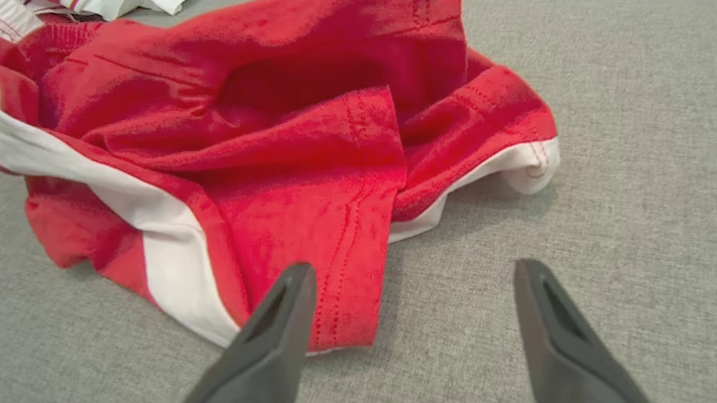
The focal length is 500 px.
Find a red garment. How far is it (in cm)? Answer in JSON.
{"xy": [246, 141], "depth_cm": 17.7}
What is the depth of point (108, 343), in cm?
18.2
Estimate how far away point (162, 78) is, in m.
0.18
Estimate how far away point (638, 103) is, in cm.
21.9
